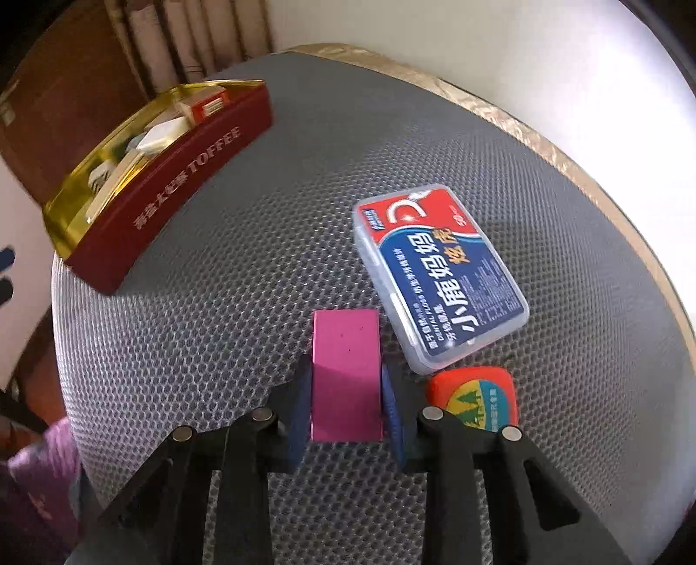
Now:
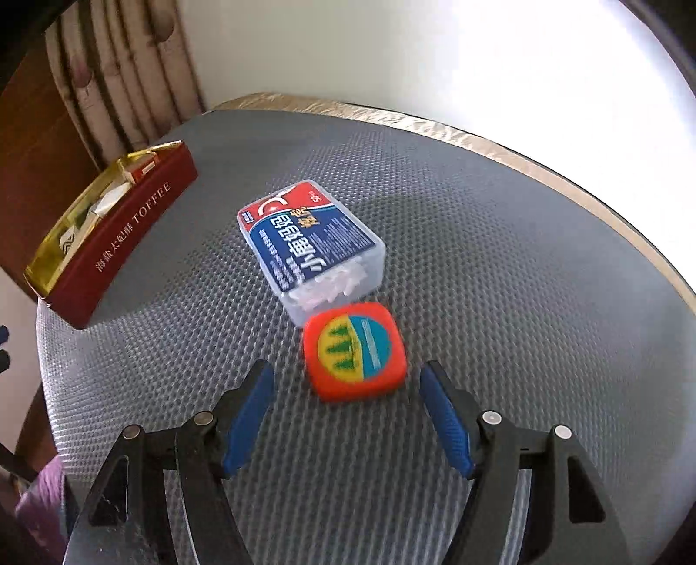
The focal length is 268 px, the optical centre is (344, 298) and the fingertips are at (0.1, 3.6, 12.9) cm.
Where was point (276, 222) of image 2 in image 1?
[416, 243]
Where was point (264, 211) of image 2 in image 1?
[396, 219]
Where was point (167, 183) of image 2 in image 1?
[237, 128]
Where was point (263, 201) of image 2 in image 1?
[391, 200]
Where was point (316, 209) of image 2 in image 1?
[463, 238]
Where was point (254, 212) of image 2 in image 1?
[382, 214]
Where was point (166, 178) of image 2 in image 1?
[236, 122]
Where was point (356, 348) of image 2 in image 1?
[481, 420]
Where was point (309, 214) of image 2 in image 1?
[456, 243]
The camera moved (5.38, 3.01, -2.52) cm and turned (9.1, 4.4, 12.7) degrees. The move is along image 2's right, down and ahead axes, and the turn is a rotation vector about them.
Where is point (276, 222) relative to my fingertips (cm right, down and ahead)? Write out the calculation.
Same point in image 1: (416, 243)
Lens distortion: small
Without the rotation = (416, 243) rotated by (-9.1, -4.4, -12.7) degrees = (384, 275)
Parallax in x = 384 - 276 = 108 px
Pixels from centre = 384 - 344 = 40 px
Depth = (focal length × move right - pixels from centre × move ahead) / parallax = (268 × 5.38 - 40 × (-2.52)) / 108 = (1441.84 - (-100.8)) / 108 = 1542.64 / 108 = 14.3 cm
Right of the camera ≈ -3.9 cm
Down from the camera ≈ -4.2 cm
Offset = (right, down, depth) - fingertips = (-3.9, -4.2, 14.3) - (0.1, 3.6, 12.9) = (-4.0, -7.8, 1.4) cm
Is that point where the fingertips would close? no
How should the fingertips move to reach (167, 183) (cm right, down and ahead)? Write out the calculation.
Same point in image 1: (237, 128)
Lens distortion: too large to triangulate
Depth ≈ 21.6 cm
Right of the camera ≈ -18.6 cm
Down from the camera ≈ -12.1 cm
Offset = (right, down, depth) - fingertips = (-18.6, -12.1, 21.6) - (0.1, 3.6, 12.9) = (-18.7, -15.7, 8.7) cm
Is that point where the fingertips would close? no
